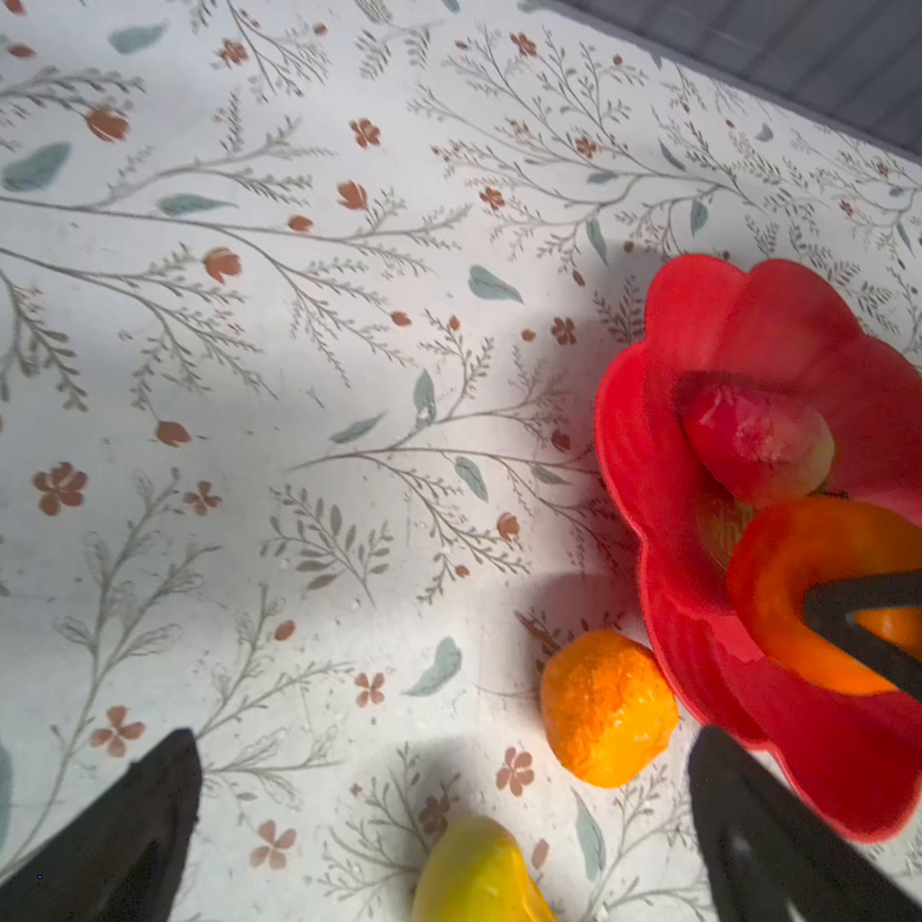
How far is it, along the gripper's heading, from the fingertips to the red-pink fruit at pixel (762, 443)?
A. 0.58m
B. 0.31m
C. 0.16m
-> C
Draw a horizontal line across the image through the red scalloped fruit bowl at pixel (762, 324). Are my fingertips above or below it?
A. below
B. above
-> A
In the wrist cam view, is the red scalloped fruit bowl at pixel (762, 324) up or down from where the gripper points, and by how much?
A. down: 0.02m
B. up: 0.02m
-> B
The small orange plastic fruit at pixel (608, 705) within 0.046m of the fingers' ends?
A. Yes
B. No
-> B
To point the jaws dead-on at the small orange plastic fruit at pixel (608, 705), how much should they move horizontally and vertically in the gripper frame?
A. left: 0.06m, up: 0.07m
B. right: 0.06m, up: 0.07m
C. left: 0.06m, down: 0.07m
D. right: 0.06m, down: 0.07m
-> D
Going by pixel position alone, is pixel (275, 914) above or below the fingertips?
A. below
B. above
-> A
